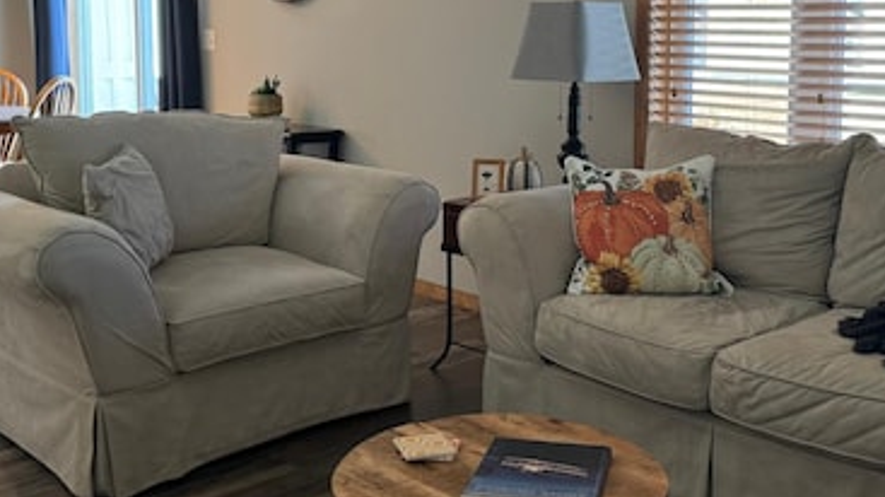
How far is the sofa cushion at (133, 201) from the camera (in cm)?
303.9
